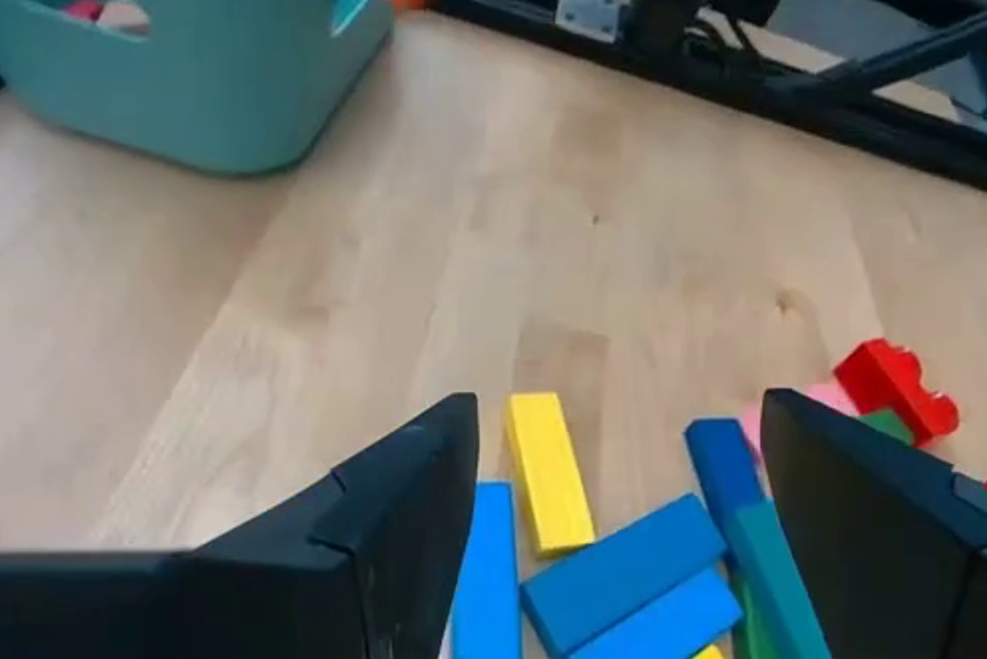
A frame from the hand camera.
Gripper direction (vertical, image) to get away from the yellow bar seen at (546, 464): up.
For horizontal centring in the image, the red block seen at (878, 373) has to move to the left.
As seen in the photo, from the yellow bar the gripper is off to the right.
